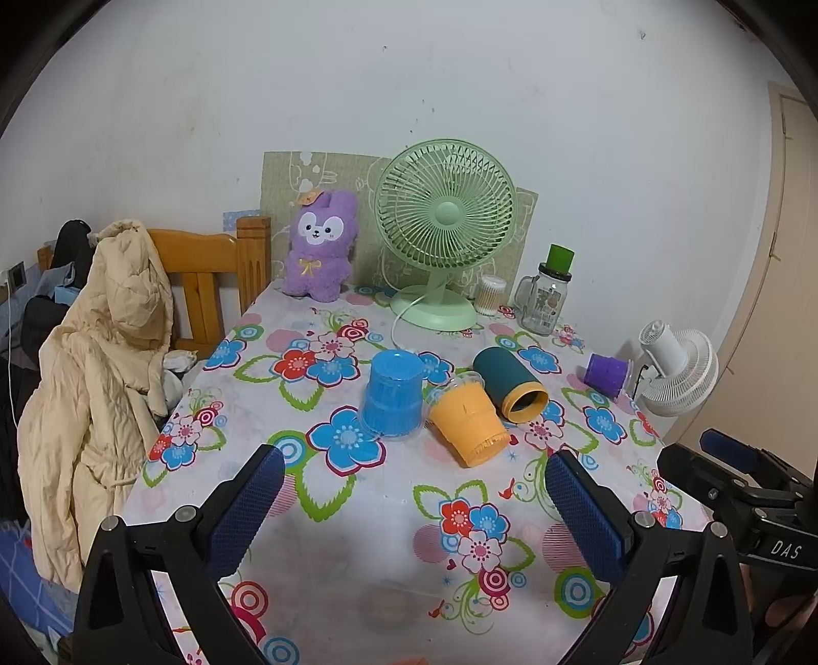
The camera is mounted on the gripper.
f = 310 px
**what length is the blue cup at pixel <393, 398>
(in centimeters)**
~9 cm

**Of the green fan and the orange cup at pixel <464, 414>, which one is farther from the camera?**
the green fan

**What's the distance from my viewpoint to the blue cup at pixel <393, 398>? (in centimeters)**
~31 cm

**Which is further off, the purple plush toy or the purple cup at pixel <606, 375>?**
the purple plush toy

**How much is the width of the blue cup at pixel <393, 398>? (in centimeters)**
~6 cm

